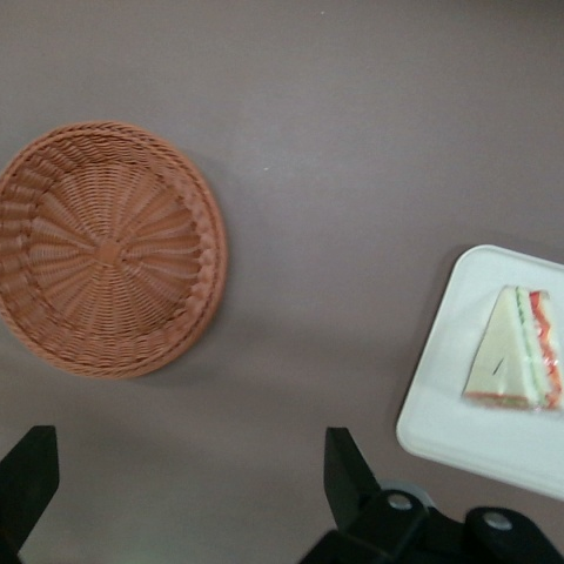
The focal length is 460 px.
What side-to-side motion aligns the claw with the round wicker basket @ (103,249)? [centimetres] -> Left: 13.9 centimetres
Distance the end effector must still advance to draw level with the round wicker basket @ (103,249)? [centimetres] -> 40.9 centimetres
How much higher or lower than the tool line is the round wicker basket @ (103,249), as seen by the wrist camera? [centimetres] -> Up: 3.3 centimetres
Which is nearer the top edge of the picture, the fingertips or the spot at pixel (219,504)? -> The fingertips
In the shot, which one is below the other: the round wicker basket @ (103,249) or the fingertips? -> The fingertips
